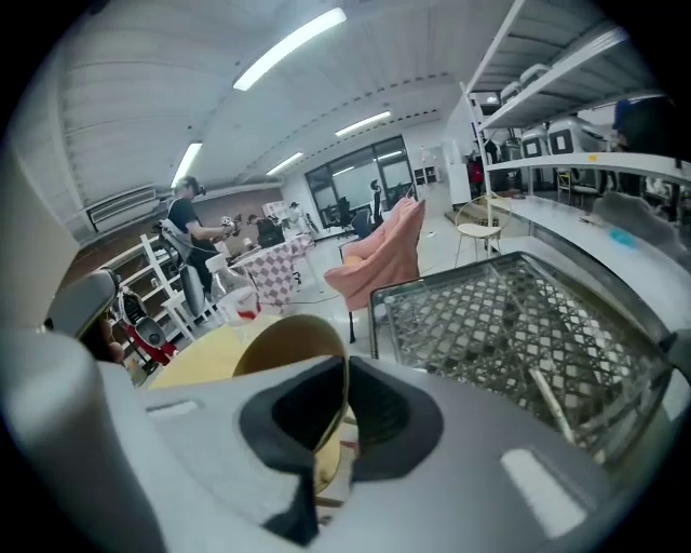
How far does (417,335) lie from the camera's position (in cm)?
32.7

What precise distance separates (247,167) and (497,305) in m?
5.14

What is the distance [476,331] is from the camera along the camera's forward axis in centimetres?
27.5

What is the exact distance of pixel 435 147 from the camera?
316.6 centimetres

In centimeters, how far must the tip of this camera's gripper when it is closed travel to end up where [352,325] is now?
115.2

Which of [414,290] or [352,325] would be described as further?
[352,325]

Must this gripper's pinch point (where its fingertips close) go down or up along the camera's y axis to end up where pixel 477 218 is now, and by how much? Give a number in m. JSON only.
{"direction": "up", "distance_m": 1.104}

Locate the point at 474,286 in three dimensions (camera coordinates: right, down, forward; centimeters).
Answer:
(35.4, 3.1, 38.6)

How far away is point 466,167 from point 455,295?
4797mm

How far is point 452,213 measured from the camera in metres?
3.55

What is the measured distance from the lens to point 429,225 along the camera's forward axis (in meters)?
3.47

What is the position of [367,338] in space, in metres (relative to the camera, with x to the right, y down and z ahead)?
(0.150, 0.484, 1.193)

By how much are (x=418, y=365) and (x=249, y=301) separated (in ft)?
1.04

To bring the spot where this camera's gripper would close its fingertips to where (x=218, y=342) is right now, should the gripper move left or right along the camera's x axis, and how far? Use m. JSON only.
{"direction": "left", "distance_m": 0.380}

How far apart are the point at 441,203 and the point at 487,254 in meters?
2.83

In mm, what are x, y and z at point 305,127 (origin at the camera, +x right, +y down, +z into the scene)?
(-904, -3105, 2647)

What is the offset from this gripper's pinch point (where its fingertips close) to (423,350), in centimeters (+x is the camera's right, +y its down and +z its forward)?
(15.7, 9.6, 18.1)

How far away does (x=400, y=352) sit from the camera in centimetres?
30.2

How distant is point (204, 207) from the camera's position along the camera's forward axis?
2993 mm

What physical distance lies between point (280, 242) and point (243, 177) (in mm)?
3425

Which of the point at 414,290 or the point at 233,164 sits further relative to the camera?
the point at 233,164

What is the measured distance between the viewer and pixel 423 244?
2591mm

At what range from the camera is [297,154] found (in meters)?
3.26

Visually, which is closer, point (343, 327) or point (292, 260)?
point (343, 327)

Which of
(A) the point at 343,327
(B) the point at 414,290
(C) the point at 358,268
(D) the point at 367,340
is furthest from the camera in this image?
(A) the point at 343,327

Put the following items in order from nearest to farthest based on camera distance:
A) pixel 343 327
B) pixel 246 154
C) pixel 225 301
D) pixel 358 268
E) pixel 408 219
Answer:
pixel 225 301 → pixel 408 219 → pixel 358 268 → pixel 343 327 → pixel 246 154

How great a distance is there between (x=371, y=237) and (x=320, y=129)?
10.353ft
